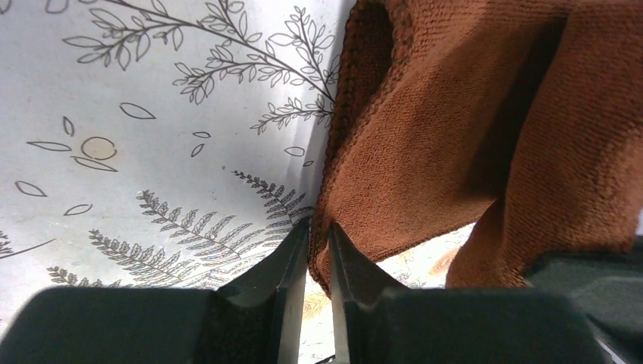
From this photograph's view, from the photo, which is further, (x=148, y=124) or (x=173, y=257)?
(x=173, y=257)

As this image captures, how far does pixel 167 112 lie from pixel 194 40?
0.067 feet

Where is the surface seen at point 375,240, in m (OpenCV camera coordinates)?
(0.028, 0.029, 0.173)

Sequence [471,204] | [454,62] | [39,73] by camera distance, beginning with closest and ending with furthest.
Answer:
1. [39,73]
2. [454,62]
3. [471,204]

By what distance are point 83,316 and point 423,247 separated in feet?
0.767

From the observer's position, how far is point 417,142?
0.436 feet

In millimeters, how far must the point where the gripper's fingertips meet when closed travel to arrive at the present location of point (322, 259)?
16

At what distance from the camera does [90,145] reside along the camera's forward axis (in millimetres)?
82

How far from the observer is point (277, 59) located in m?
0.091

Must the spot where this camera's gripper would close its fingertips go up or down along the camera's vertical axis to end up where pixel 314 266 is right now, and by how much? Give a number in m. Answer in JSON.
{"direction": "down", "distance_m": 0.018}

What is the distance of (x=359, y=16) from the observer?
0.092m

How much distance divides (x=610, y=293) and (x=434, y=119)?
7.8 cm

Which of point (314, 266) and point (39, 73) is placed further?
point (314, 266)

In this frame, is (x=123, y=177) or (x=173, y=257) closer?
(x=123, y=177)

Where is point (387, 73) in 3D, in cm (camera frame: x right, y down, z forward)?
(1.9, -3.4, 9.8)

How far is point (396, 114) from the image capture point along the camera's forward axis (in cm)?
11.6

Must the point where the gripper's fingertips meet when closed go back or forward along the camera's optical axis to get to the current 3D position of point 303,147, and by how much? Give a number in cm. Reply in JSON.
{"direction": "back", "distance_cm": 3.1}

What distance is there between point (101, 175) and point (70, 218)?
17 mm

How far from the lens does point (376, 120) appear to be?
113 mm

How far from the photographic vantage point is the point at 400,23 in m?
0.087

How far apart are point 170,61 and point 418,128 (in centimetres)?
8.9

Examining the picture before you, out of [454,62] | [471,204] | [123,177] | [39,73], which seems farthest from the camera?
[471,204]

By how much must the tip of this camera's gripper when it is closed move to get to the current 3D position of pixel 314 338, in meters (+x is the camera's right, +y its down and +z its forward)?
(-0.004, 0.103, 0.109)

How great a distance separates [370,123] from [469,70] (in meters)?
0.044

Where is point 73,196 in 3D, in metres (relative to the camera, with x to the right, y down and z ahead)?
(-0.068, 0.003, 0.088)

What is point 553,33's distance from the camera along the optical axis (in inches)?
4.45

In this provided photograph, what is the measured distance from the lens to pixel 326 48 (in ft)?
0.317
